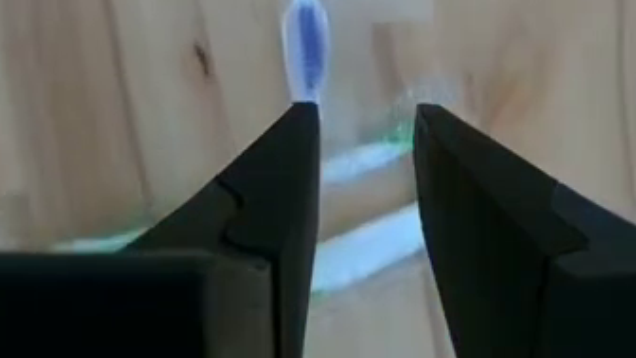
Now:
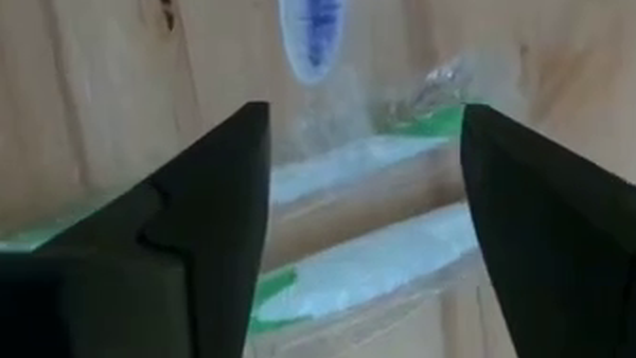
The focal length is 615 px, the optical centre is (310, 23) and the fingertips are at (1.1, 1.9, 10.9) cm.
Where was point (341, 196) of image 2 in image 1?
[337, 194]
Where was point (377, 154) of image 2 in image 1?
[362, 160]
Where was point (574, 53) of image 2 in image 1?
[508, 79]
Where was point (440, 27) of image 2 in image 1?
[402, 63]
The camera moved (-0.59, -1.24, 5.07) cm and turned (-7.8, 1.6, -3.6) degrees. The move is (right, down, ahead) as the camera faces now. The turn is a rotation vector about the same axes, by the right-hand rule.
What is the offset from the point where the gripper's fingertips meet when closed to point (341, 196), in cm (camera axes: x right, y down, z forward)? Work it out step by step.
Same point in image 1: (337, 194)
Lens distortion: small
With the camera's turn undone = (337, 194) rotated by (7.8, -1.6, 3.6) degrees = (311, 107)
Disparity in y = 107 - 196 = -89 px
Pixels from centre = 107 - 23 = 84 px
Depth = (focal length · move down - pixels from centre · move ahead) / disparity = (615 · (-1.24) - 84 · 5.07) / (-89) = (-762.6 - 425.88) / (-89) = -1188.48 / (-89) = 13.4 cm
Right of the camera = (x - centre x) · depth / focal length = (341 - 310) · 13.4 / 615 = 0.7 cm
Down from the camera = (y - centre y) · depth / focal length = (196 - 23) · 13.4 / 615 = 3.8 cm
From the fingertips = (right, down, depth) - fingertips = (0.7, 3.8, 13.4) - (1.1, 1.9, 10.9) = (-0.4, 1.9, 2.5) cm
If I closed now, would that point be between the fingertips? no
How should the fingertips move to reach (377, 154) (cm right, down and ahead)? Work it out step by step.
Same point in image 1: (362, 160)
Lens distortion: small
With the camera's turn undone = (362, 160) rotated by (7.8, -1.6, 3.6) degrees = (338, 76)
Disparity in y = 76 - 154 = -78 px
Pixels from centre = 76 - 23 = 53 px
Depth = (focal length · move down - pixels from centre · move ahead) / disparity = (615 · (-1.24) - 53 · 5.07) / (-78) = (-762.6 - 268.71) / (-78) = -1031.31 / (-78) = 13.2 cm
Right of the camera = (x - centre x) · depth / focal length = (377 - 310) · 13.2 / 615 = 1.4 cm
Down from the camera = (y - centre y) · depth / focal length = (154 - 23) · 13.2 / 615 = 2.8 cm
From the fingertips = (right, down, depth) - fingertips = (1.4, 2.8, 13.2) - (1.1, 1.9, 10.9) = (0.3, 0.9, 2.3) cm
If I closed now, would that point be between the fingertips? no
